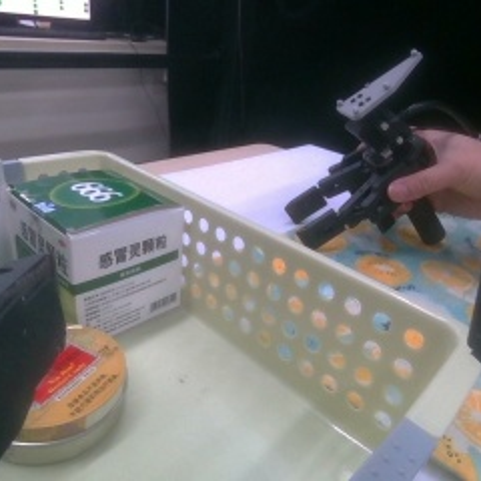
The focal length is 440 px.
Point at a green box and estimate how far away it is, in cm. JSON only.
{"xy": [89, 217], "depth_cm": 23.9}
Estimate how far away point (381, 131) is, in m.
0.359
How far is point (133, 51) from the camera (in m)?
1.543
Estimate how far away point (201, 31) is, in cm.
160.8
